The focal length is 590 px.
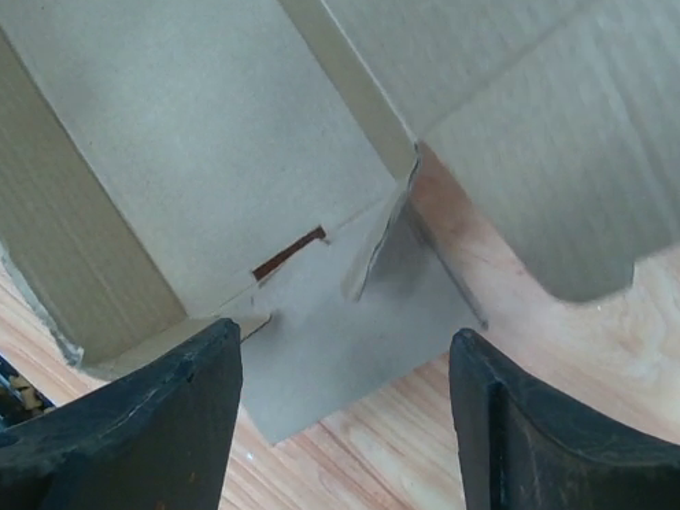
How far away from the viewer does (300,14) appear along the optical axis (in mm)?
186

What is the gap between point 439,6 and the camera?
0.117m

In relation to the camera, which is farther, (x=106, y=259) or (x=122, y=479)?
(x=106, y=259)

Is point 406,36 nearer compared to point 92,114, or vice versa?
point 406,36

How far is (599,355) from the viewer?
21.2 cm

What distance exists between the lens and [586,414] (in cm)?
8.7

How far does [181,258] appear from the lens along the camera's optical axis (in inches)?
8.36

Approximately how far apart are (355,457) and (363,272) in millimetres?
77

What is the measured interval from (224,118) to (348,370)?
98 mm

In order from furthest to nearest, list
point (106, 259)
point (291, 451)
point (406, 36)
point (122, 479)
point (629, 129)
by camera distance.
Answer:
1. point (291, 451)
2. point (106, 259)
3. point (406, 36)
4. point (629, 129)
5. point (122, 479)

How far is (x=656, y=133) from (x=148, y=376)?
9.8cm

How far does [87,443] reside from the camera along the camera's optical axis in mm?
76

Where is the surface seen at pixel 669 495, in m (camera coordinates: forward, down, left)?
(0.043, 0.018, -0.025)

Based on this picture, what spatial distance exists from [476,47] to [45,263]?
13.8 cm

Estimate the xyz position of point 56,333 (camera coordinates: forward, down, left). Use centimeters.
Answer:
(17.1, 2.3, 8.1)

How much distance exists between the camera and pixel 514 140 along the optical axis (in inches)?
4.42

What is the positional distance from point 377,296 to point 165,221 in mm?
79

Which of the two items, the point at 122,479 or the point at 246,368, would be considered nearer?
the point at 122,479

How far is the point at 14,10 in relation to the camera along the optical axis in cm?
20.7

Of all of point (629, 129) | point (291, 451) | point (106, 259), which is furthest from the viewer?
point (291, 451)

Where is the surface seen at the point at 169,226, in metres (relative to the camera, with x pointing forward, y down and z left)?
(0.211, -0.010, 0.060)

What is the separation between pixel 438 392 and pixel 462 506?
0.151 feet

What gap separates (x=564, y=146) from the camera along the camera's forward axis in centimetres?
10.7
